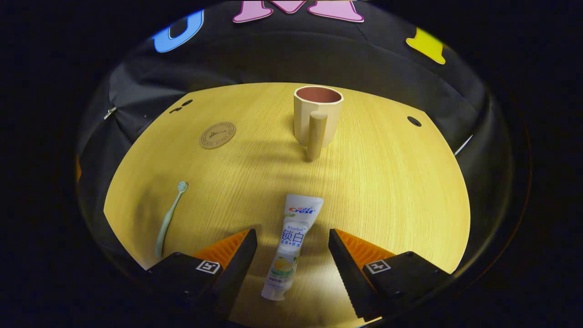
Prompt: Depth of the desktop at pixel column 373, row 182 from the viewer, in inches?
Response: About 8.2 in.

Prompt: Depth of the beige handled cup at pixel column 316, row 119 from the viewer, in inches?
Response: About 6.3 in.

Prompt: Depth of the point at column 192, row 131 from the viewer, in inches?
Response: About 12.3 in.

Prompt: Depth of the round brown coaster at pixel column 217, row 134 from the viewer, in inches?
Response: About 11.6 in.

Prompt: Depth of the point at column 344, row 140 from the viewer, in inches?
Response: About 10.5 in.

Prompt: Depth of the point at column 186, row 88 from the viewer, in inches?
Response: About 18.5 in.

